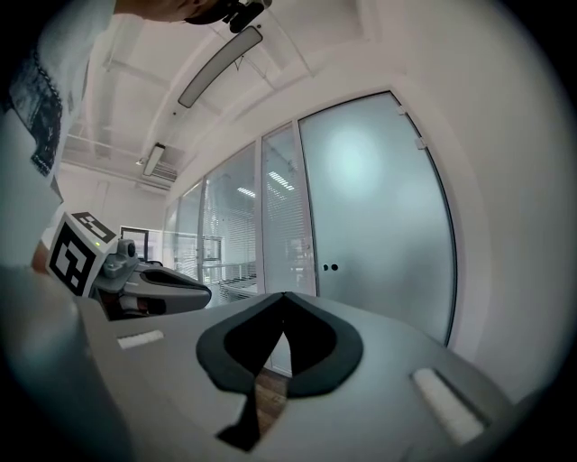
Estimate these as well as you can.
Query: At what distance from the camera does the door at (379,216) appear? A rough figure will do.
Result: 2 feet
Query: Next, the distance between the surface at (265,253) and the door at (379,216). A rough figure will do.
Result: 3 feet
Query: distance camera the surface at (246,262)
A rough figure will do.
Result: 4 feet
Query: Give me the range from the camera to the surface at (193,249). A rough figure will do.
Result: 5 feet
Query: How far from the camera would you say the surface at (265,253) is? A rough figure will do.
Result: 3 feet
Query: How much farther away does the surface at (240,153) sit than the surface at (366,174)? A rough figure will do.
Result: 2 feet
